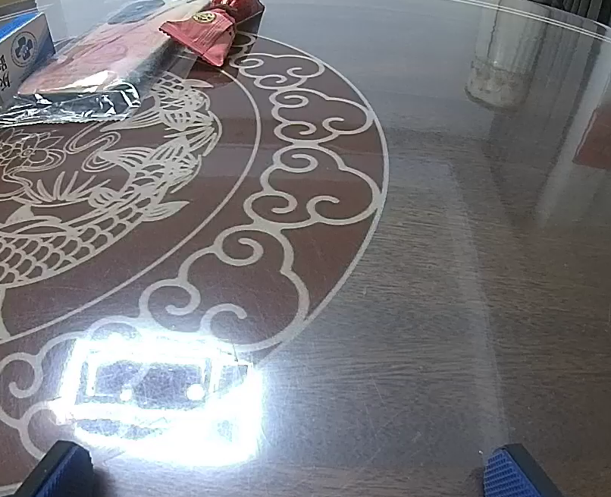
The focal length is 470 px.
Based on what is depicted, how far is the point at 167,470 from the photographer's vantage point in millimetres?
106

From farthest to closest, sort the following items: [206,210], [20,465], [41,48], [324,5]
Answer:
[324,5]
[41,48]
[206,210]
[20,465]

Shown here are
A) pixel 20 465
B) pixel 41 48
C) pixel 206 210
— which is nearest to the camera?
pixel 20 465

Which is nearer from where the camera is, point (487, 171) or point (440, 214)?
point (440, 214)

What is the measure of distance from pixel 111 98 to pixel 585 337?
0.777 feet

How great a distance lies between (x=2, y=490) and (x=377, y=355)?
11.5 centimetres

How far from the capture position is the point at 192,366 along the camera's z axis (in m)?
0.127

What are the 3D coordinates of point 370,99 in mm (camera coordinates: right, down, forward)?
(33, -77, 233)

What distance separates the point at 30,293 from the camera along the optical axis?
14.2 centimetres

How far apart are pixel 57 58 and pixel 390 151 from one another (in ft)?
0.709

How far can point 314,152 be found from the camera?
19.7 centimetres

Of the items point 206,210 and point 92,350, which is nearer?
point 92,350

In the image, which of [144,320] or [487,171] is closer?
[144,320]

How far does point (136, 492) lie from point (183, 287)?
6.6 centimetres

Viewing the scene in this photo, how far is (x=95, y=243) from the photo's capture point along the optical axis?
158 mm

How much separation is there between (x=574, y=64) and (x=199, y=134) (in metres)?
0.298

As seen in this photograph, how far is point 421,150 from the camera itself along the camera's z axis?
20.3cm

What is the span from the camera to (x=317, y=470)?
0.108 m

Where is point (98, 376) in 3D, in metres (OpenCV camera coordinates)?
(-0.060, 0.036, 0.123)

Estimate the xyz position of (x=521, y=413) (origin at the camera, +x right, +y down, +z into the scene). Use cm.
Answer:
(6.3, 4.6, 12.0)

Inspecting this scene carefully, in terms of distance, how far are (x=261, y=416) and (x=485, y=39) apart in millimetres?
324

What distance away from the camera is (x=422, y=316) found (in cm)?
14.2

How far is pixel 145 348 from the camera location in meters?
0.130
